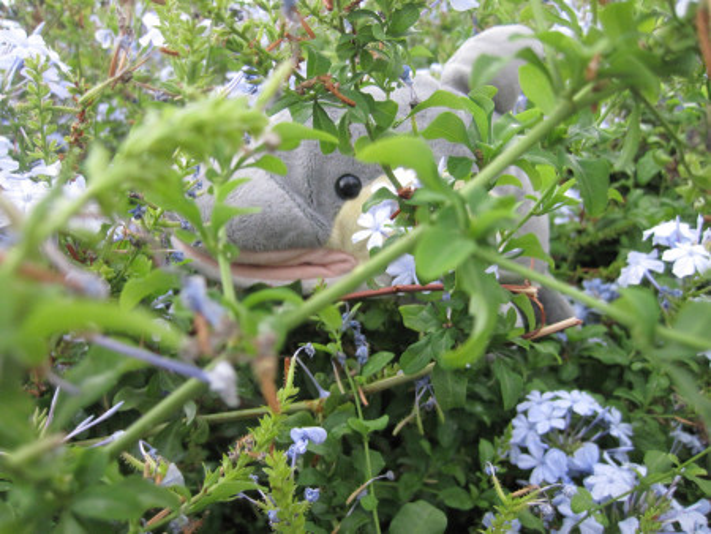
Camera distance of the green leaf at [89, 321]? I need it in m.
Approximately 0.275m
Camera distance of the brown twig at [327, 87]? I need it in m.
Approximately 0.452m
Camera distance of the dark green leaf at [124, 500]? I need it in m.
Approximately 0.330m
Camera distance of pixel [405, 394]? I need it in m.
Approximately 0.601m
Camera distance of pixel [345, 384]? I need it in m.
Approximately 0.569m
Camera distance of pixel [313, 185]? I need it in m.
Approximately 0.612m
